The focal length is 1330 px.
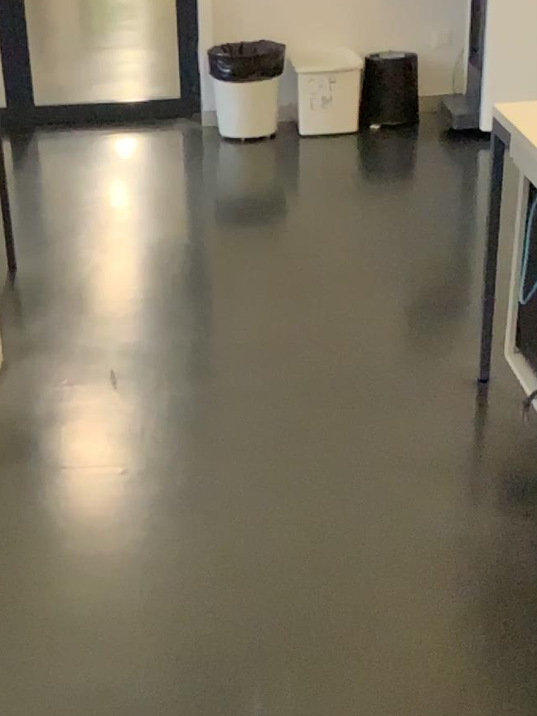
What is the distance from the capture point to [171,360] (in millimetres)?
3884

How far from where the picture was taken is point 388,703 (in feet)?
7.71

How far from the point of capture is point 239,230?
504 centimetres

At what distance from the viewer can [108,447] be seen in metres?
3.36

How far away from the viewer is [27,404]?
3.63 meters

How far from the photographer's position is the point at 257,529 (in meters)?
2.96

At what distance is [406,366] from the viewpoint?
3.81 meters

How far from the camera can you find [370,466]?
323cm
